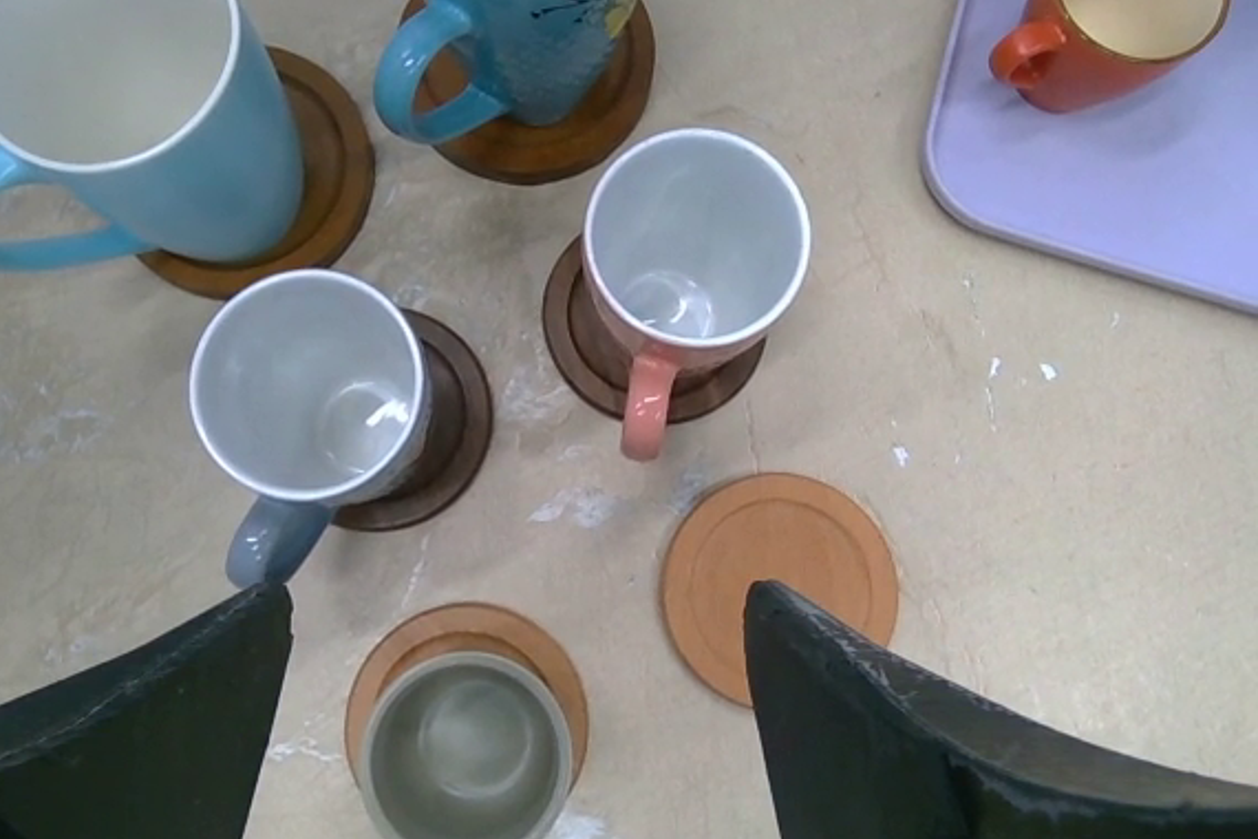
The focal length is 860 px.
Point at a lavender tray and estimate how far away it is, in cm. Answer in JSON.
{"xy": [1137, 186], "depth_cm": 35.7}
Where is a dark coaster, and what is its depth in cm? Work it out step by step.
Location: (460, 400)
Endpoints: (395, 528), (460, 338)
Size in pixels = √((460 − 395)² + (528 − 338)²) = 201 px
Real size ≈ 7.9 cm
Distance from the camera = focal length × real size / size in pixels = 860 × 7.9 / 201 = 33.8 cm
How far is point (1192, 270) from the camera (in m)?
0.351
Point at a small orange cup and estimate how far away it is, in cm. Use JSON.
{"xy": [1122, 7], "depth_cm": 31.3}
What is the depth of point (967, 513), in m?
0.337
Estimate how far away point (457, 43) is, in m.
0.294
